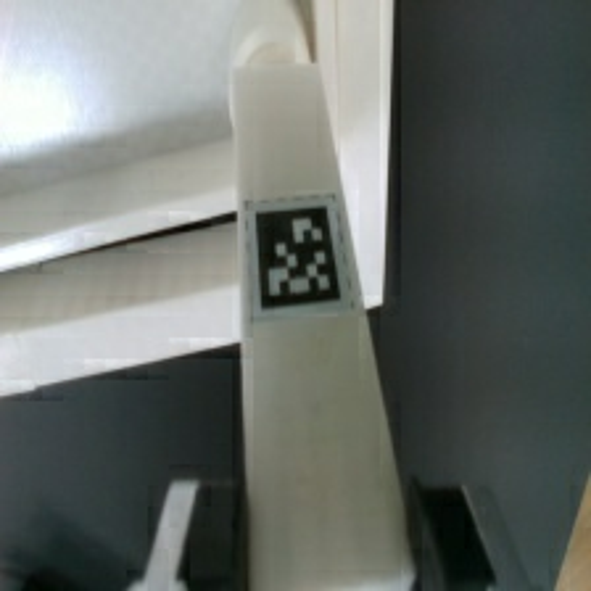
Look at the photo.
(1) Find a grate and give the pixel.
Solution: not found
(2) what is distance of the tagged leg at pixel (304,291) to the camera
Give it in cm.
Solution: 8.9 cm
